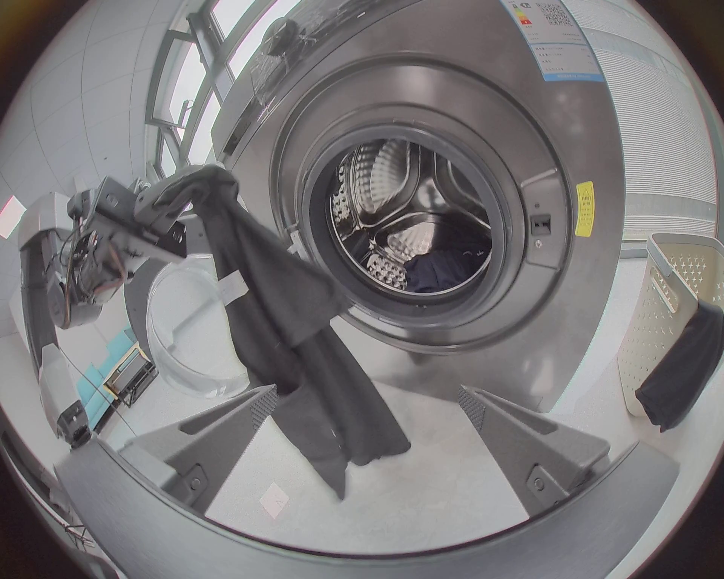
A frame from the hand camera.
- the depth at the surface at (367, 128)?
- 180 millimetres
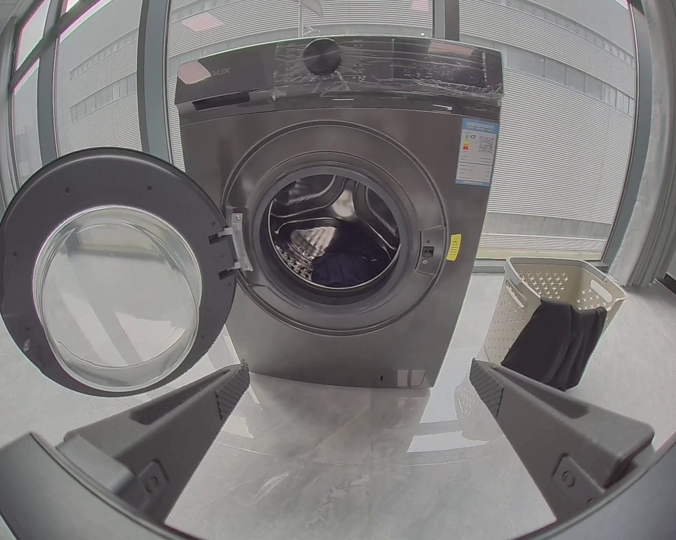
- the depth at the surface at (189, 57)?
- 844 millimetres
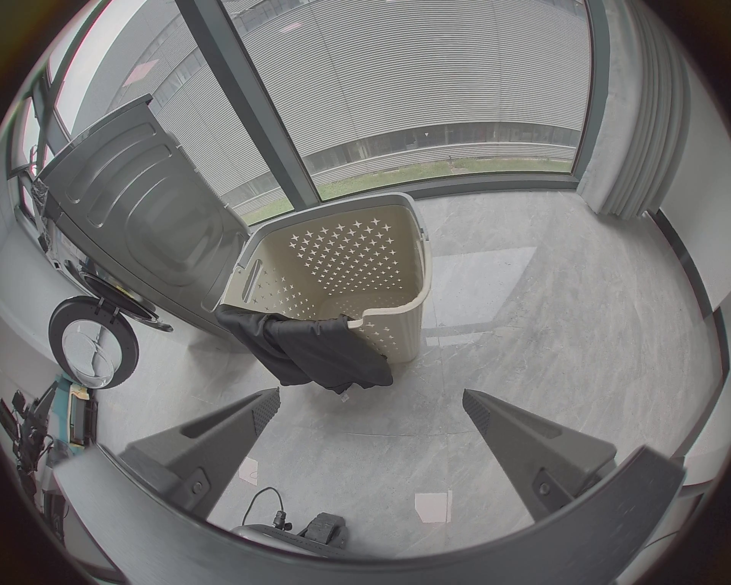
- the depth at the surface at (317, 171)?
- 848 millimetres
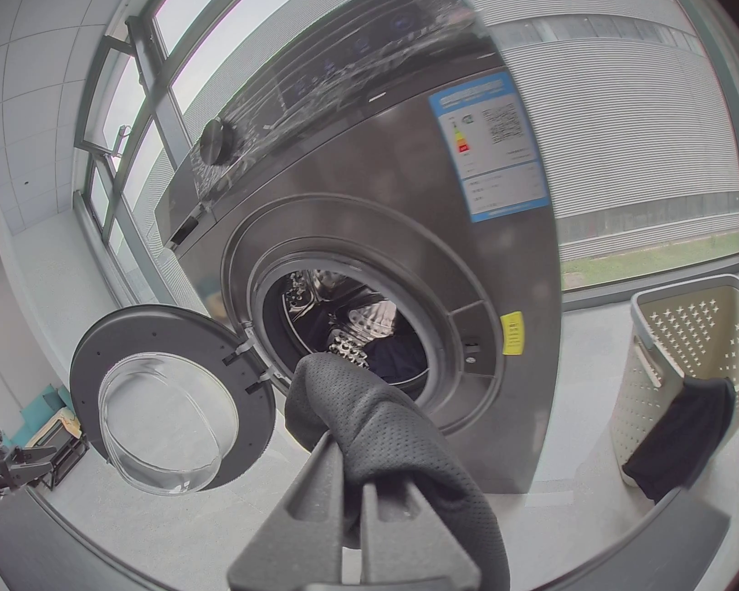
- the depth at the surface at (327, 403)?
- 87 millimetres
